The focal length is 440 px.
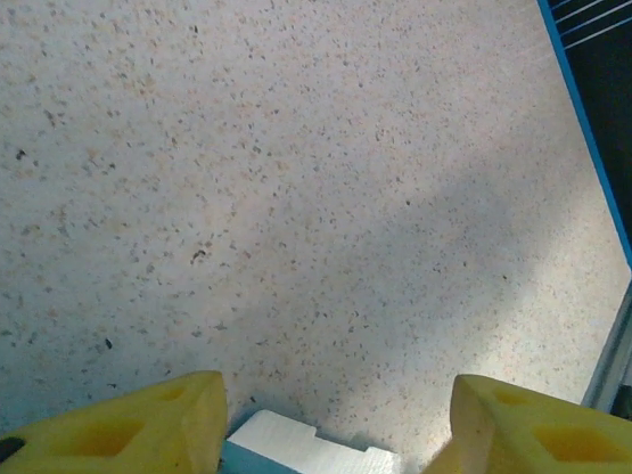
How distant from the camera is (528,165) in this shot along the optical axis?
17.33 inches

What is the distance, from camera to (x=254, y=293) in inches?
8.66

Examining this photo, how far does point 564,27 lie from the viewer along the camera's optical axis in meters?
0.577

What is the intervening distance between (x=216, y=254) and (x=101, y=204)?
0.054 m

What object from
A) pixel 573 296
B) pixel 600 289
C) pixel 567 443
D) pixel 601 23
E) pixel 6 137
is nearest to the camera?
pixel 567 443

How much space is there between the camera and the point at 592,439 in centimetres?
6.6

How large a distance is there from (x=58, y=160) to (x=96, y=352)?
76 mm

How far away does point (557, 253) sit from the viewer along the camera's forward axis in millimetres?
449

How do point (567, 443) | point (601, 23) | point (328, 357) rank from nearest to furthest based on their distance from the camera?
1. point (567, 443)
2. point (328, 357)
3. point (601, 23)

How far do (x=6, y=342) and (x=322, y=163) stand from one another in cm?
17.4

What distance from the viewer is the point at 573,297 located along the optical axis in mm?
458

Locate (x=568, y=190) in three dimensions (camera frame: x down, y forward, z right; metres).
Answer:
(-0.053, 0.497, 0.291)

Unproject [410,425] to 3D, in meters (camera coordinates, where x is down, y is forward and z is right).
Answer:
(0.117, 0.273, 0.059)

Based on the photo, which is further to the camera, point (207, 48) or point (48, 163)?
point (207, 48)

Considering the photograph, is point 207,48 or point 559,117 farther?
point 559,117

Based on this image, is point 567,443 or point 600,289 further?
point 600,289

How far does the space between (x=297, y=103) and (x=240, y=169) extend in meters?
0.060

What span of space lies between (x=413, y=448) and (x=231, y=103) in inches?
9.05

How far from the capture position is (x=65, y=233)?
173mm

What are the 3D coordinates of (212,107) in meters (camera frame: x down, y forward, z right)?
(-0.064, 0.222, -0.051)

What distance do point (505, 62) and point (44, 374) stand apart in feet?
1.537

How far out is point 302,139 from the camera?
25.5 centimetres

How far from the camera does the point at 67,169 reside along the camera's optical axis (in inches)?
6.95
